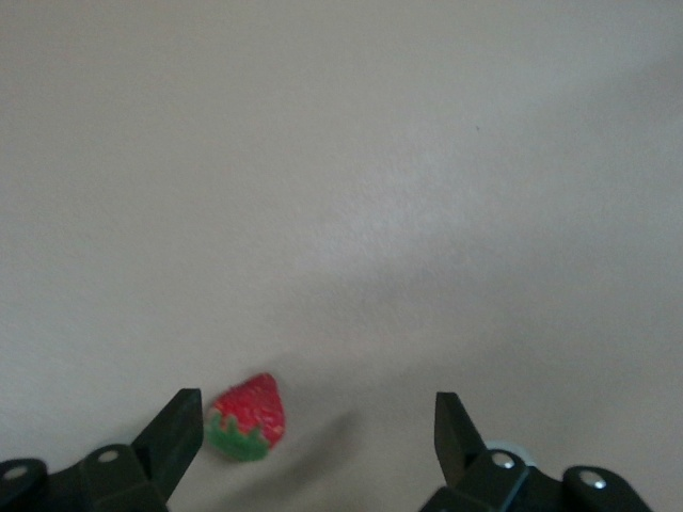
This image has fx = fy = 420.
The spot at <51, 90> is how far from the camera?
Answer:
19.3 cm.
From this vantage point, how far off is the spot at <274, 357>?
Answer:
19.8 cm.
For this image, determine the depth of the spot at <363, 79>.
Answer:
23.6 cm.
Quick check: how far is the spot at <363, 79> from the spot at <335, 175>?
Answer:
6.2 cm.
Say the depth of the spot at <335, 175>.
Answer:
22.2 cm.
What is the distance between the camera and the spot at <249, 49>?
Answer:
22.2 cm.
What's the distance from my viewpoint to the spot at <355, 376>?
Answer:
20.5 cm.
